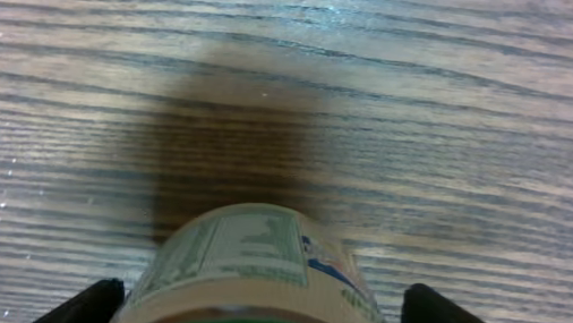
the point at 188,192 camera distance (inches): 4.3
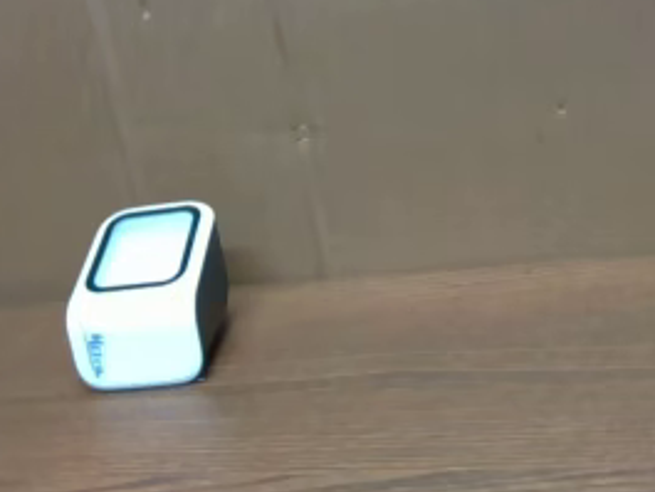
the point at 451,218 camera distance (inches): 23.8
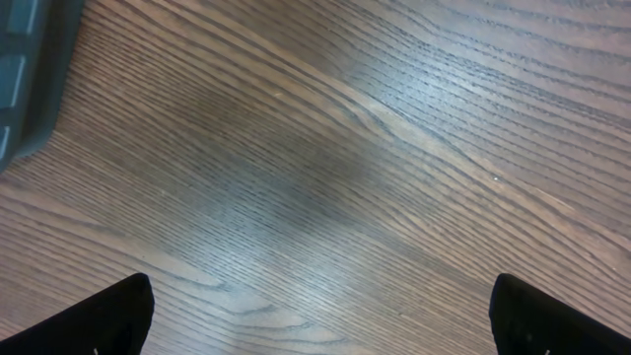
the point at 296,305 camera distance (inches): 9.4
